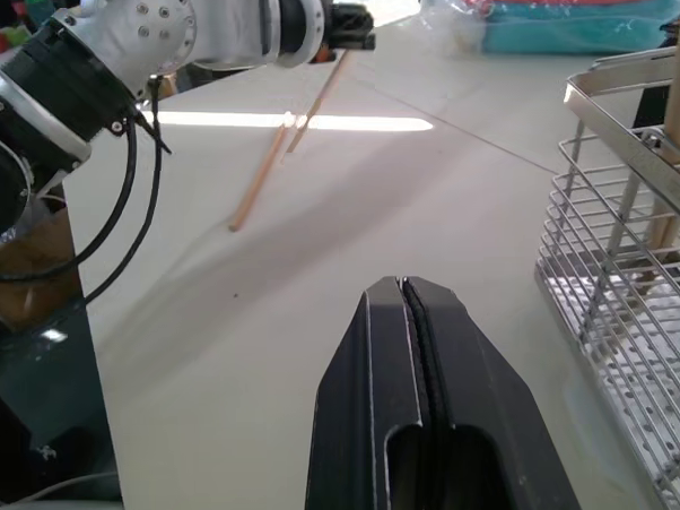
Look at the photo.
Looking at this photo, what's the depth of the surface at (x=432, y=227)? Use a full sentence. Answer: In this image, the depth of the surface at (x=432, y=227) is roughly 35.8 centimeters.
Which is the more distant of the surface at (x=474, y=368) and the surface at (x=310, y=161)? Use a full sentence. Answer: Of the surface at (x=474, y=368) and the surface at (x=310, y=161), the one farther from the camera is the surface at (x=310, y=161).
If you stretched a string from the surface at (x=376, y=86) straight to the surface at (x=342, y=266), how long would it be? Use a full sentence. Answer: Going straight from the surface at (x=376, y=86) to the surface at (x=342, y=266) covers 34.6 centimeters.
Check whether the surface at (x=376, y=86) lies at a greater depth than the surface at (x=342, y=266). Answer: yes
How far does the camera sit from the surface at (x=378, y=224)? Use a full sentence. Answer: In camera coordinates, the surface at (x=378, y=224) has a depth of 37.2 centimeters.
Tell me the distance from the camera to the surface at (x=60, y=119). Use a full sentence. Answer: Looking through the camera, the surface at (x=60, y=119) is about 24.1 centimeters away.
How far is the surface at (x=474, y=368) away from the surface at (x=432, y=227)? Use a full sentence. Answer: The 3D distance between the surface at (x=474, y=368) and the surface at (x=432, y=227) comes to 30.0 centimeters.
